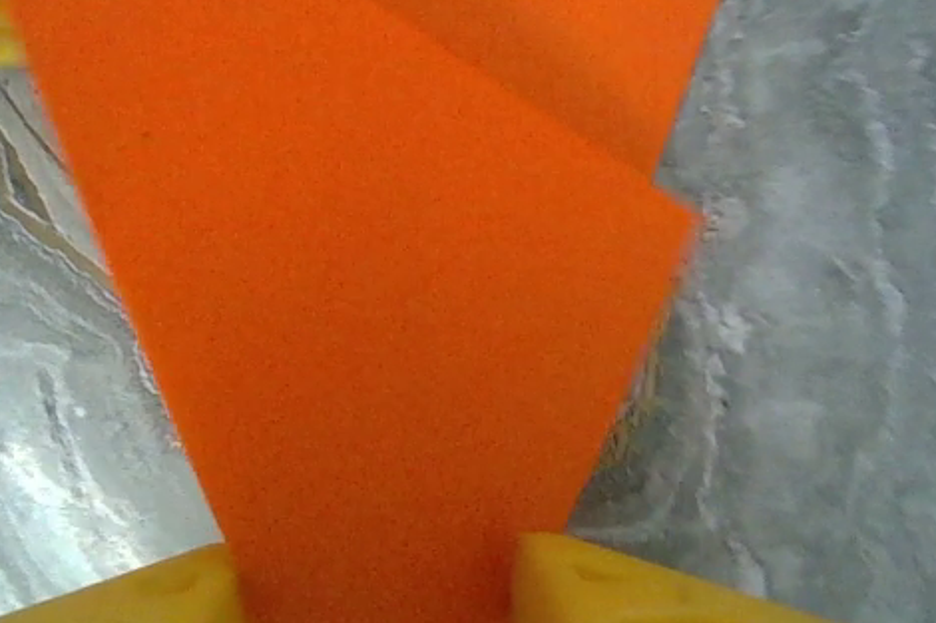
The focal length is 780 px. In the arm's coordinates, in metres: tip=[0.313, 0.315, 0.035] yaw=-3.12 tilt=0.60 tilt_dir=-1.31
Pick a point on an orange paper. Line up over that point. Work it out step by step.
Orange paper: at (391, 281)
Spot straight below the gripper: (390, 571)
Offset right in the picture ≈ 0.002 m
Offset up in the picture ≈ 0.035 m
Picture right, in the arm's axes = (cos(yaw), sin(yaw)) = (cos(-3.12), sin(-3.12)) = (-1.000, -0.022)
Picture up, in the arm's axes = (-sin(yaw), cos(yaw)) = (0.022, -1.000)
Move = offset right × picture right + offset up × picture up = 0.002 × (-1.000, -0.022) + 0.035 × (0.022, -1.000) = (-0.001, -0.035) m
Goal = tip + move = (0.313, 0.315) + (-0.001, -0.035) = (0.312, 0.280) m
Distance to move = √((-0.001)² + (-0.035)²) = 0.035 m
Lined up already (within 0.02 m)? 0.035 ≥ 0.02, so no
